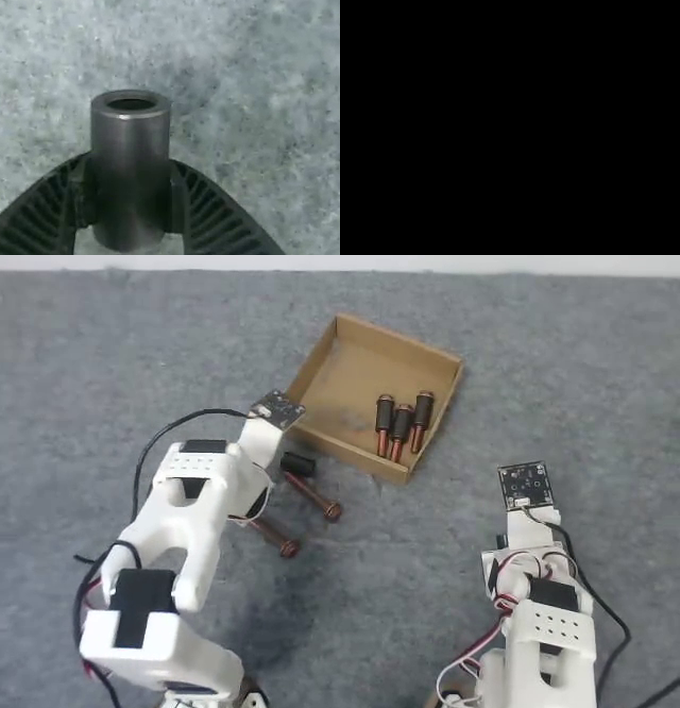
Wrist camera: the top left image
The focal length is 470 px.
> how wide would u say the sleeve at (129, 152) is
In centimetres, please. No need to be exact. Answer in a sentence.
A grasp on the sleeve at (129, 152) requires a jaw opening of about 2 centimeters.
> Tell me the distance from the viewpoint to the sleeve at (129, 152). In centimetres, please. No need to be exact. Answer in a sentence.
The distance between the camera and the sleeve at (129, 152) comes out to 11 centimeters.
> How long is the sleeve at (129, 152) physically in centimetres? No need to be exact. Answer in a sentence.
In real life, the sleeve at (129, 152) is about 4 centimeters long.
